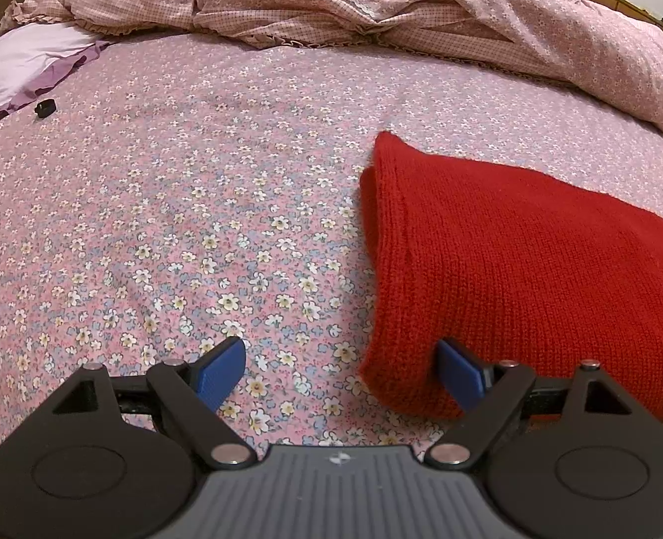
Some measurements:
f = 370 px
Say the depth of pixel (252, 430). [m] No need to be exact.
0.16 m
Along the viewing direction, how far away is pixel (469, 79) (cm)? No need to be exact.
46 cm
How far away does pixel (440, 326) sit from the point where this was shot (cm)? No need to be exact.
15 cm
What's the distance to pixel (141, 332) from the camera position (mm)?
189 mm
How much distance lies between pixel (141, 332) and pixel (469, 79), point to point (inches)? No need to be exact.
20 in
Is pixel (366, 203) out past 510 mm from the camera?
nope
